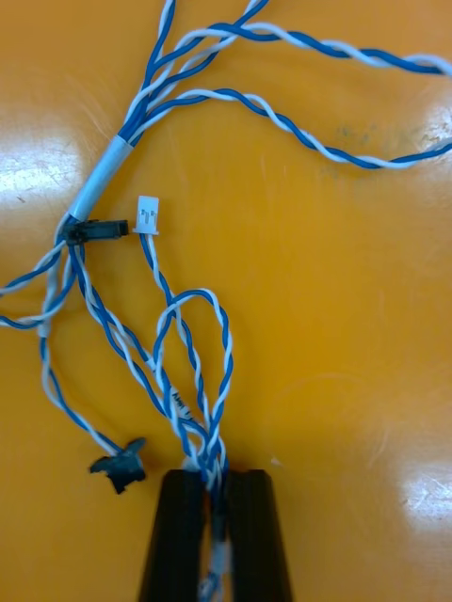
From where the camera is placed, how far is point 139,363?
9.6 cm

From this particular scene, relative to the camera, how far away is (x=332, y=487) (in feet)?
0.34

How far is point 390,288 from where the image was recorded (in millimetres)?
88

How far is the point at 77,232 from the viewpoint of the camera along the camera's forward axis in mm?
83

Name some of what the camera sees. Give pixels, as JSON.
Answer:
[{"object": "blue-white cable", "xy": [197, 371]}]

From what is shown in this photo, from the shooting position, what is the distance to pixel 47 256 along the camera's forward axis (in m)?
0.09

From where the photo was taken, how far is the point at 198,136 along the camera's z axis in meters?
0.08

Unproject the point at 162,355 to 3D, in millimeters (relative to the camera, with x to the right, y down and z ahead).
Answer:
(-14, 14, 95)

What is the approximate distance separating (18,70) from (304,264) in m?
0.08

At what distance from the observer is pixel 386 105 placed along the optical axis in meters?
0.08

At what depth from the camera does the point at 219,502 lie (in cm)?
9.7

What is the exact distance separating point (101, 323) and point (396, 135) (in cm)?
8.1

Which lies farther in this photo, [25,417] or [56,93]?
[25,417]

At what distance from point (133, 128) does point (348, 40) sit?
0.05m

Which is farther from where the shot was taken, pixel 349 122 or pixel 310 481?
pixel 310 481

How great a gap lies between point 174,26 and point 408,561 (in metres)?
0.15

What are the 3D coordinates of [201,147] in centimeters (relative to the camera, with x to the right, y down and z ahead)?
(-0.4, -3.5, 8.3)
